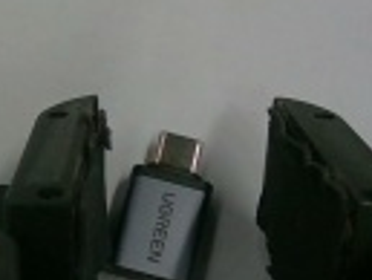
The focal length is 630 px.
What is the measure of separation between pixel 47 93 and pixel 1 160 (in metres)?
0.016

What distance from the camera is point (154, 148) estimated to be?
0.381ft

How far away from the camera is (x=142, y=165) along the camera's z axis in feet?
0.357

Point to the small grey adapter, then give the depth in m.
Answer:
[165, 223], 0.105 m

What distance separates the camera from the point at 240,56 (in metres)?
0.128

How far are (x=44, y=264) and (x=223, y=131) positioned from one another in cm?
5.8

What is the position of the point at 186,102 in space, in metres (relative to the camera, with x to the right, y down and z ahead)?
(0.000, -0.007, 0.122)

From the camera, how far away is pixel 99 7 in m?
0.128

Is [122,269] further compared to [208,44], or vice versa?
[208,44]

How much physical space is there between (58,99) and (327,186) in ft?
0.195

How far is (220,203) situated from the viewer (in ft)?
0.377

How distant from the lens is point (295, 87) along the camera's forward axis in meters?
0.128

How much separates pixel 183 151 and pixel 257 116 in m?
0.018

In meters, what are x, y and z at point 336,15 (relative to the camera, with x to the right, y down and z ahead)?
(0.032, -0.026, 0.137)

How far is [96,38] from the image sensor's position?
12.4 centimetres

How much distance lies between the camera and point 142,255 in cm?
10.2
